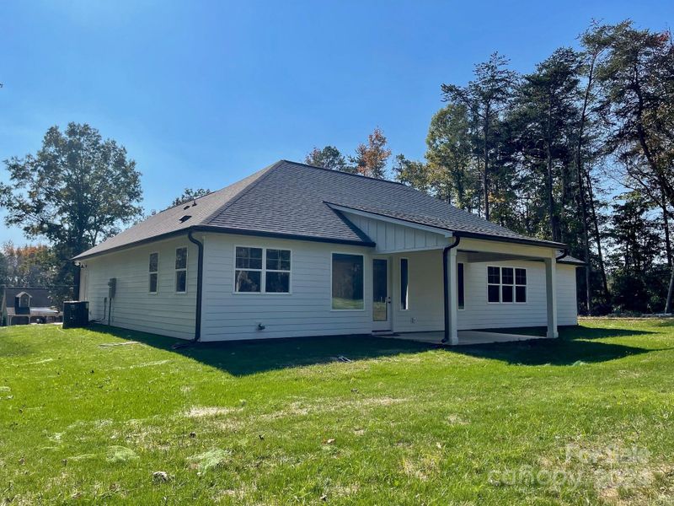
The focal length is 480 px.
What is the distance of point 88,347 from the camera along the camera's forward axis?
11367 mm

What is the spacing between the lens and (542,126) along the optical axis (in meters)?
30.1

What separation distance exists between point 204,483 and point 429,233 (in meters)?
9.06

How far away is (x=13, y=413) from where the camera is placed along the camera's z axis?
500cm

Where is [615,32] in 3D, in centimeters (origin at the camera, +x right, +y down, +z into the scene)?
(1450, -1148, 2477)

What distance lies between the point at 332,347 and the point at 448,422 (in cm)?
644

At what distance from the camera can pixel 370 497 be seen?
2.80 metres

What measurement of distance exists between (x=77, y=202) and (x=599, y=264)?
38.8m

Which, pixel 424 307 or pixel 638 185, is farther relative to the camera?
pixel 638 185

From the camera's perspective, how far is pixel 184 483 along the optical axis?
3023 mm

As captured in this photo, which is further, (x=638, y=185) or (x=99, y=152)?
(x=99, y=152)

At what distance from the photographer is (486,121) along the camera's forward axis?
31.2 meters

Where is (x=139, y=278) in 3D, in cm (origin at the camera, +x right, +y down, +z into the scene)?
(-632, 82, 1520)

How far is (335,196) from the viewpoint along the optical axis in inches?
624

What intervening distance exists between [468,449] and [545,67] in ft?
98.2

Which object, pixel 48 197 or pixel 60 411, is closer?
pixel 60 411

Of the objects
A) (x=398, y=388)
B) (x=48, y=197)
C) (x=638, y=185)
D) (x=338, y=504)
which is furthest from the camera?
(x=48, y=197)

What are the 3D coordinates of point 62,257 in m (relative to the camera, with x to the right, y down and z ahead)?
(-22.58, 0.38, 39.16)

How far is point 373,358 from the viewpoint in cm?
913

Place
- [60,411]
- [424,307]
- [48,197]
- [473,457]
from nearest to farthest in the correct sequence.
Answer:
[473,457] → [60,411] → [424,307] → [48,197]

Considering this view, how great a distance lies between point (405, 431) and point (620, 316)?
2218 centimetres

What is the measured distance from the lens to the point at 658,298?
25.3 metres

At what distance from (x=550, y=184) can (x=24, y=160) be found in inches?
1535
